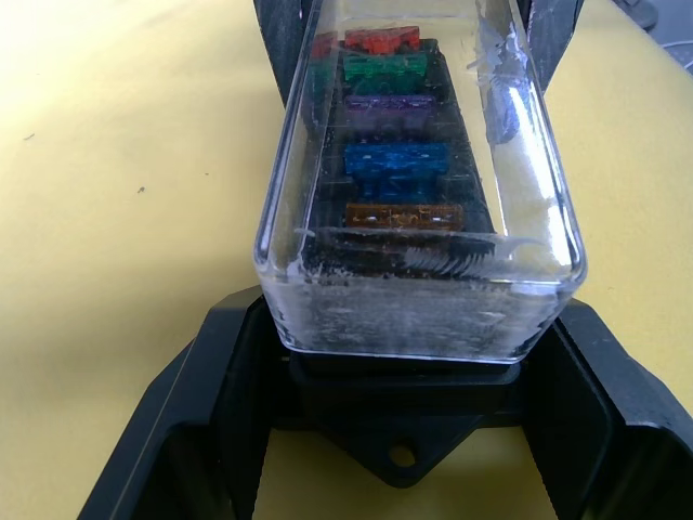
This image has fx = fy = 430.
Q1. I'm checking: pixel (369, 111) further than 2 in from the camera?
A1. Yes.

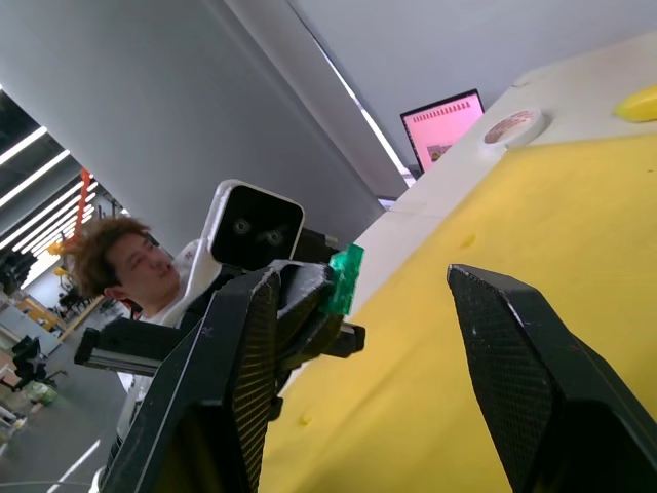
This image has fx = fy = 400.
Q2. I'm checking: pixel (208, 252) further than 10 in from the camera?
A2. No.

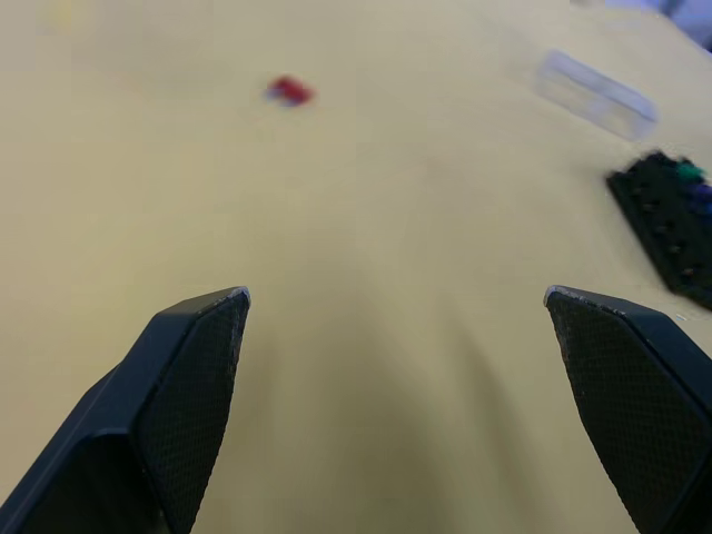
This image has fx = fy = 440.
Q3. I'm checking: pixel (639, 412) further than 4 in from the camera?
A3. No.

